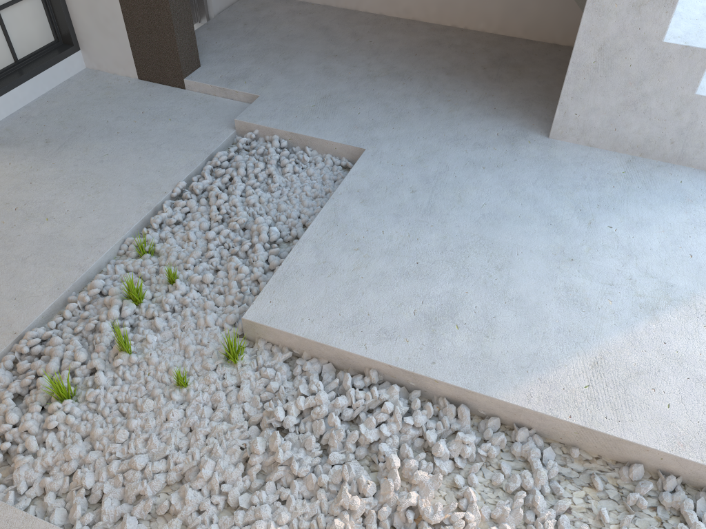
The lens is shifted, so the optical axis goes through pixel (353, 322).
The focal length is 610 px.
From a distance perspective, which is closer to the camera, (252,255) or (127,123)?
(252,255)

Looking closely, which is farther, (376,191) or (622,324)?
(376,191)

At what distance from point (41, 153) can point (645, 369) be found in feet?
9.13

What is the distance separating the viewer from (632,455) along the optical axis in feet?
6.00

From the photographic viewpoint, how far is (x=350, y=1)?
4028 mm

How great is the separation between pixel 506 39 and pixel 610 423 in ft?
9.28

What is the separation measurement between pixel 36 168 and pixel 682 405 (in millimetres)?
2828

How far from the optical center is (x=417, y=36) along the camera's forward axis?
3.77m

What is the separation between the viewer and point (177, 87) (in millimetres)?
3385

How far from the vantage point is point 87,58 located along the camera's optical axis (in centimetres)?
349

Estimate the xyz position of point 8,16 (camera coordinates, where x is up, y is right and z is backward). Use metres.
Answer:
(1.56, -1.76, -3.11)

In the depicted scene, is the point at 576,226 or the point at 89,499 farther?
the point at 576,226

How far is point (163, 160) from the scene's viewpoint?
2.88 metres

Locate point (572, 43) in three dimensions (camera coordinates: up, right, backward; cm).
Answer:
(169, 133, -369)

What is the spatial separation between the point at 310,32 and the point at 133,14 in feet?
3.59

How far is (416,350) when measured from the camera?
2018 mm

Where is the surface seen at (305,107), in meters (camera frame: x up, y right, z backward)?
(1.10, -0.25, -3.13)

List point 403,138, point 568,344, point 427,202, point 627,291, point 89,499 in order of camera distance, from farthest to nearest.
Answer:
point 403,138, point 427,202, point 627,291, point 568,344, point 89,499

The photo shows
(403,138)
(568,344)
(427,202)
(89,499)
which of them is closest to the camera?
(89,499)

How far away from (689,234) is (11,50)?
339 cm

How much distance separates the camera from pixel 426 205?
257cm

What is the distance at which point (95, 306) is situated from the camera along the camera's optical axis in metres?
2.26

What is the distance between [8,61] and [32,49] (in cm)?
17
